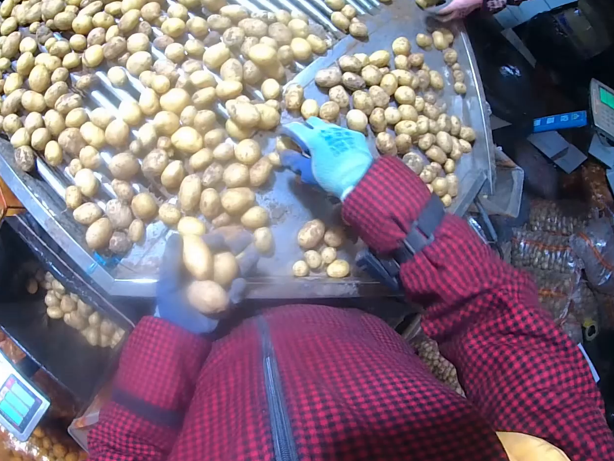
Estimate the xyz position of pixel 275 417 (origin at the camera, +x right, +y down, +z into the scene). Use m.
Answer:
(-0.018, 0.122, 0.171)

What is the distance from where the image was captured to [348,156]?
0.353 m

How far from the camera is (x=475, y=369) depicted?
0.743 feet

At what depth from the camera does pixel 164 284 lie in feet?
1.056

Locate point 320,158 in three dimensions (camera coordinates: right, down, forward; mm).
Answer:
(17, -86, 358)

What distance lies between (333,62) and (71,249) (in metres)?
0.531

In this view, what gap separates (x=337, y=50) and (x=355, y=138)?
251 millimetres

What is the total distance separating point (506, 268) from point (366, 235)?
0.542 feet

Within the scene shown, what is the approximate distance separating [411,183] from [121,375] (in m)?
0.411

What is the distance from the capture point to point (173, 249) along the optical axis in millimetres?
323

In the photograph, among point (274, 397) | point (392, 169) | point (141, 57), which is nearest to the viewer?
point (274, 397)

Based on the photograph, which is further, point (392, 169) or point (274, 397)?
point (392, 169)

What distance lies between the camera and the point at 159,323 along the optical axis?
12.42 inches

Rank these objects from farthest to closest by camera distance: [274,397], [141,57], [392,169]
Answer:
[141,57] → [392,169] → [274,397]

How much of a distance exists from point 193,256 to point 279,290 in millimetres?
160

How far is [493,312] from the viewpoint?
0.806 feet

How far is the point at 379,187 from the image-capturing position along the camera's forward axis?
0.318 m

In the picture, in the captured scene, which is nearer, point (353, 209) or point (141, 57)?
point (353, 209)

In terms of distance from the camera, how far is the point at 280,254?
49.2cm

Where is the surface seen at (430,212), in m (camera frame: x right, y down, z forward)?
(0.137, -0.022, 0.316)

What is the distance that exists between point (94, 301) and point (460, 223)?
1.988 feet

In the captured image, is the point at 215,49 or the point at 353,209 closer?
the point at 353,209

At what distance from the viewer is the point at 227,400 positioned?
218mm
